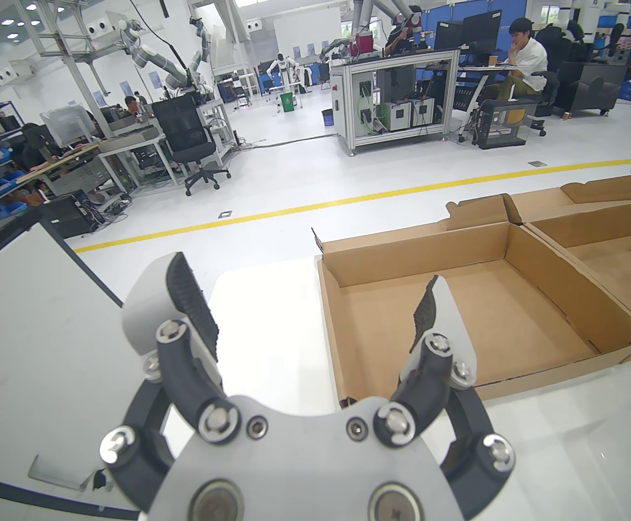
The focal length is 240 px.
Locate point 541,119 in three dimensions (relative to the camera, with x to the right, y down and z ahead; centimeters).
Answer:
(301.6, -185.0, 274.7)

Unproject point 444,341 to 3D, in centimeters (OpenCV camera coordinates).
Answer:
(4.7, 2.6, 7.8)

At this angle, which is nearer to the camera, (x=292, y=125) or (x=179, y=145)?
(x=179, y=145)

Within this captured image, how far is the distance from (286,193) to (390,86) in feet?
6.225

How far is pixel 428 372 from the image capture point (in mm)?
71

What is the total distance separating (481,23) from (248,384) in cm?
349.7

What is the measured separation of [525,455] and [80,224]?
156.63 inches

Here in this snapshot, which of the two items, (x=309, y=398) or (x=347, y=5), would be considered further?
(x=347, y=5)

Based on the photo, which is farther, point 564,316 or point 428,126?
point 428,126

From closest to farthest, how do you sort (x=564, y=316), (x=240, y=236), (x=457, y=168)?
(x=564, y=316)
(x=240, y=236)
(x=457, y=168)

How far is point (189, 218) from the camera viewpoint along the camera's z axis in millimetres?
2439

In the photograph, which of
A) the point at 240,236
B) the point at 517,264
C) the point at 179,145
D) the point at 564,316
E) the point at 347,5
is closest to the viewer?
the point at 564,316

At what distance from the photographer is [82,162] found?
9.897ft

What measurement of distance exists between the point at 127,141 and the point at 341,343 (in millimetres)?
3960

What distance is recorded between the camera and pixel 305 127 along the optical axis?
413.1 cm

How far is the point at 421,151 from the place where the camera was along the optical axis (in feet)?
8.728

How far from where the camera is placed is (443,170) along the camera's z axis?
2263 mm

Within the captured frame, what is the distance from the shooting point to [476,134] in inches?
101.68

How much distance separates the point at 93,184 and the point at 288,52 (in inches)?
187.00

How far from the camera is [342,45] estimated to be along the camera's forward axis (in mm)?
3246

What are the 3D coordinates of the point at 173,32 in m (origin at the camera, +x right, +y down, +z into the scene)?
(-2.043, -3.533, 3.307)

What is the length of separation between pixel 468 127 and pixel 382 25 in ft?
6.219

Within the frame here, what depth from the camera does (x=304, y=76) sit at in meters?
5.483
